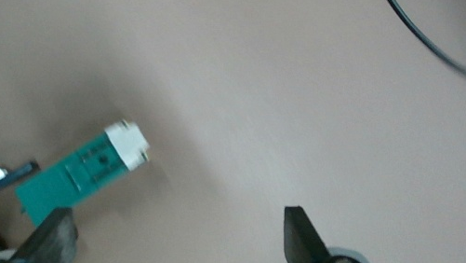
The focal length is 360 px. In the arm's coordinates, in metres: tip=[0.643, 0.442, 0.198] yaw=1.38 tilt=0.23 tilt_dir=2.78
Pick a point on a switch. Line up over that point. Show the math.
Switch: pixel (77, 174)
Going straight down, the gripper lands at: (181, 167)
Error right in the picture ≈ -0.096 m
Error up in the picture ≈ -0.002 m
Picture right, in the arm's axes = (cos(yaw), sin(yaw)) = (cos(1.38), sin(1.38)) = (0.190, 0.982)
Picture up, in the arm's axes = (-sin(yaw), cos(yaw)) = (-0.982, 0.190)
Move = error right × picture right + error up × picture up = -0.096 × (0.190, 0.982) + (-0.002) × (-0.982, 0.190) = (-0.016, -0.095) m
Goal = tip + move = (0.643, 0.442) + (-0.016, -0.095) = (0.627, 0.347) m
Distance to move = √((-0.016)² + (-0.095)²) = 0.096 m
Already lined up (within 0.02 m)? 0.096 ≥ 0.02, so no
